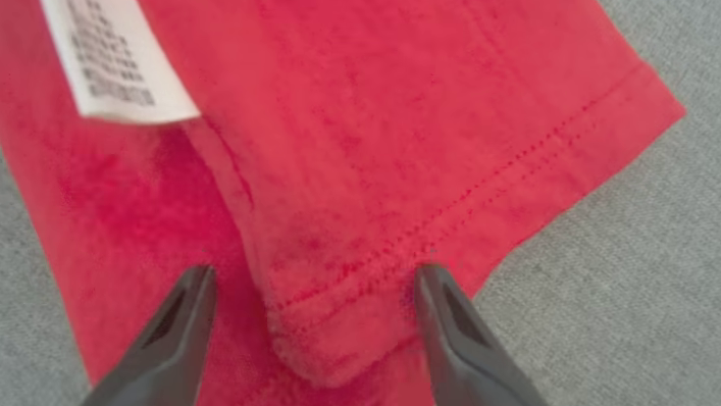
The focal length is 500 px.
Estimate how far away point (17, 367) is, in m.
0.123
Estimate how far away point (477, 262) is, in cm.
11.5
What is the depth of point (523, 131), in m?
0.121
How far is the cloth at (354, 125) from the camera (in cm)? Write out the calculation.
True size ~ 15.0 cm
Edges: (43, 246), (611, 26)
Size in pixels = sqrt((611 - 43)**2 + (246 - 26)**2) = 609 px
Distance = focal length * true size / size in pixels = 500 * 15.0 / 609 = 12.3 cm
